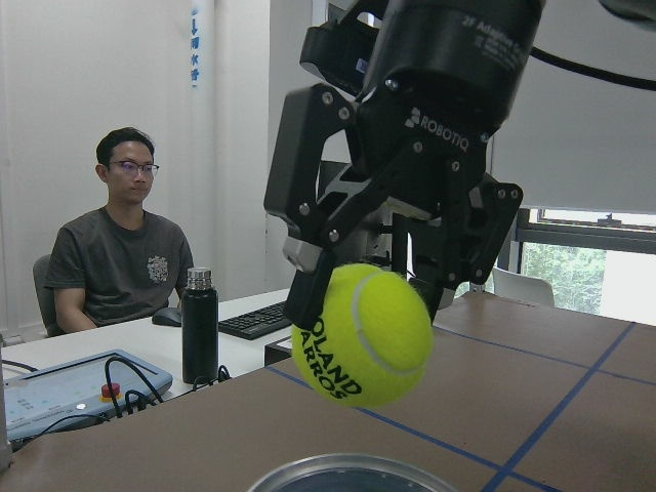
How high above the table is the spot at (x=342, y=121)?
roughly 33.4 centimeters
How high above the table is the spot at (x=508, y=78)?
roughly 35.7 centimeters
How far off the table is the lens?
roughly 31.2 centimeters
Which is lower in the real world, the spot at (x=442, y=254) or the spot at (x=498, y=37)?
the spot at (x=442, y=254)
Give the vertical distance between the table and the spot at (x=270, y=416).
roughly 0.0 centimeters
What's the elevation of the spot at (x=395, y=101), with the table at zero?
roughly 34.4 centimeters
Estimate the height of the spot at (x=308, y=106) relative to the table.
roughly 33.8 centimeters
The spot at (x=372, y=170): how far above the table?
roughly 31.5 centimeters
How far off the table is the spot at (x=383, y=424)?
roughly 0.0 centimeters
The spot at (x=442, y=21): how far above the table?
roughly 37.8 centimeters
